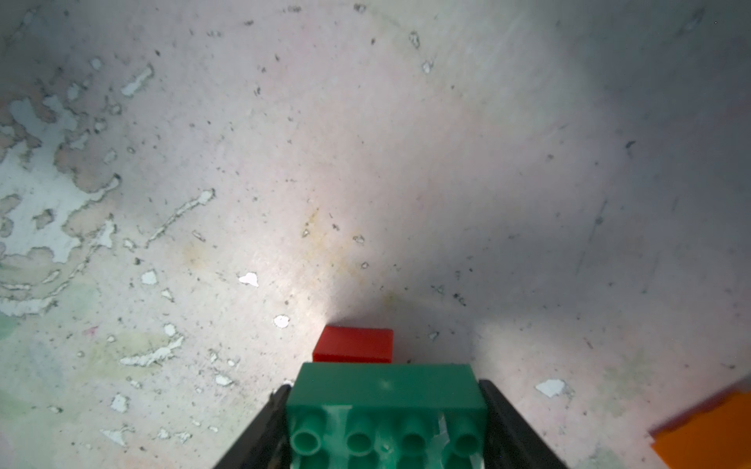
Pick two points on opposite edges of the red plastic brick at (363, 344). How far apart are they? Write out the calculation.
Physical size: about 3.1 cm
Opposite edges: (316, 343), (392, 345)
Size in pixels = sqrt((392 - 316)^2 + (345 - 343)^2) = 76 px
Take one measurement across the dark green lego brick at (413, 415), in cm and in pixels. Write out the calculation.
Physical size: about 5.9 cm
Opposite edges: (287, 415), (486, 415)
Size in pixels = 486 - 287 = 199 px
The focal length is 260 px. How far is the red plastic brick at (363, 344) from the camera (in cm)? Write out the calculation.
Distance = focal length * physical size / size in pixels = 260 * 3.1 / 76 = 10.6 cm
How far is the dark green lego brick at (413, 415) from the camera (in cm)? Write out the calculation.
Distance = focal length * physical size / size in pixels = 260 * 5.9 / 199 = 7.7 cm
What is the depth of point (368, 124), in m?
0.101
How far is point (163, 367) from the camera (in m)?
0.135
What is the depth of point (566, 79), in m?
0.093
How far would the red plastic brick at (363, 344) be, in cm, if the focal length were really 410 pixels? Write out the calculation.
Distance = focal length * physical size / size in pixels = 410 * 3.1 / 76 = 16.7 cm
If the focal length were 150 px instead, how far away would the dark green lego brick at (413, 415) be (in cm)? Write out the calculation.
Distance = focal length * physical size / size in pixels = 150 * 5.9 / 199 = 4.4 cm
